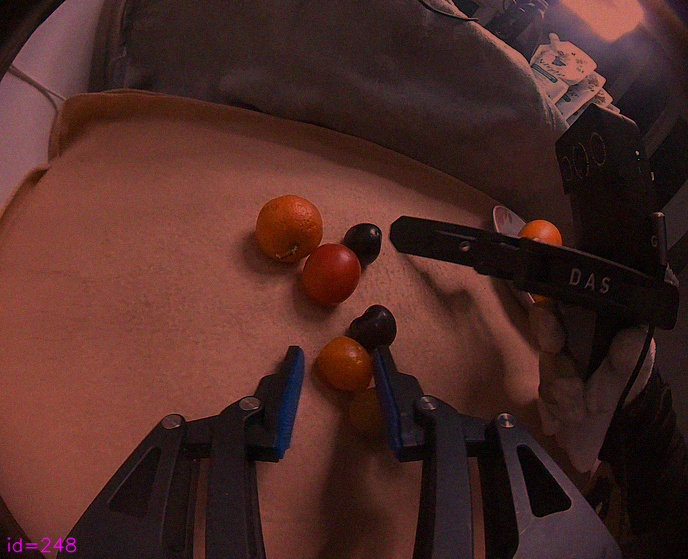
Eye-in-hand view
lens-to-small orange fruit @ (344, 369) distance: 115 mm.
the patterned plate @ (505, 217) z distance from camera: 291 mm.
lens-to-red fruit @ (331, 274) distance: 130 mm.
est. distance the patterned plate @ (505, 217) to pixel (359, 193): 223 mm.
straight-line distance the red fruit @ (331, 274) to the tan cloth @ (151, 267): 94 mm.
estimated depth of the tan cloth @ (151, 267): 110 mm.
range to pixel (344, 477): 99 mm.
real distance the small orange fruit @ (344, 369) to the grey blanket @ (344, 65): 213 mm.
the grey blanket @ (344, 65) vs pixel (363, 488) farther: The grey blanket @ (344, 65).
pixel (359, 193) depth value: 203 mm.
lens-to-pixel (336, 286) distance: 132 mm.
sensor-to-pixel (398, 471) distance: 109 mm.
